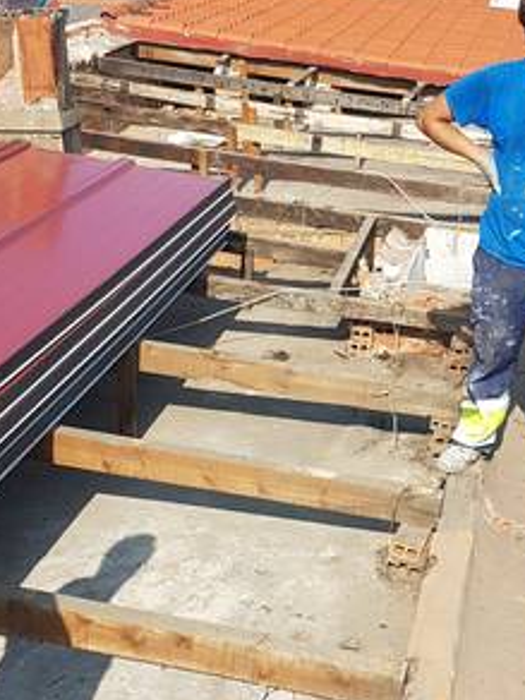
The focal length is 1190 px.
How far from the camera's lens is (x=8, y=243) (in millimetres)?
6090

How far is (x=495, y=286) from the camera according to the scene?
4.91 m

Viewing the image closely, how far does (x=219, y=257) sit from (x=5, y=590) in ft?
14.9

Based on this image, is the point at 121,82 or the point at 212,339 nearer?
the point at 212,339

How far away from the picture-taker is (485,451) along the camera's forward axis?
5.16 metres

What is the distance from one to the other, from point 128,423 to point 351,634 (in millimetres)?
2023

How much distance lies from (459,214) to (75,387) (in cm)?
474

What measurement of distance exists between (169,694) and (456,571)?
1.19 m

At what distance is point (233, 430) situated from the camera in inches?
259

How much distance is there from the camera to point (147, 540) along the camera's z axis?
5.45m

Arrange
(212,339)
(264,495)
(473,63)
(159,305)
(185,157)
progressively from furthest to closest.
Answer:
(473,63), (185,157), (212,339), (159,305), (264,495)

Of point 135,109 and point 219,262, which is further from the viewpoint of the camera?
point 135,109

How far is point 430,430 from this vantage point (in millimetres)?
6198

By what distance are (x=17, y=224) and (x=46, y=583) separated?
84.4 inches

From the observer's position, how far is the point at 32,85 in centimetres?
786

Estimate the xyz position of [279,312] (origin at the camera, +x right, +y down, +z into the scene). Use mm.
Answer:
(111, -243, 7891)

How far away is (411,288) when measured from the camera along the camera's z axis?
7.19 metres

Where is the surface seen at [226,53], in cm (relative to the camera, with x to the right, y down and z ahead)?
(-37, -303, 1235)

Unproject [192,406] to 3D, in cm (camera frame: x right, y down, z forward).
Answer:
(-40, 33, 687)

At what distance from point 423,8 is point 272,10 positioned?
201 centimetres

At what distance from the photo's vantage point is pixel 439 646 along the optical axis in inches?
157

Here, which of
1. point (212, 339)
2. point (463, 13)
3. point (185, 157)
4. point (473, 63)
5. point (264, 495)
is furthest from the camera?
point (463, 13)

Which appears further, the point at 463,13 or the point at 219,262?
the point at 463,13
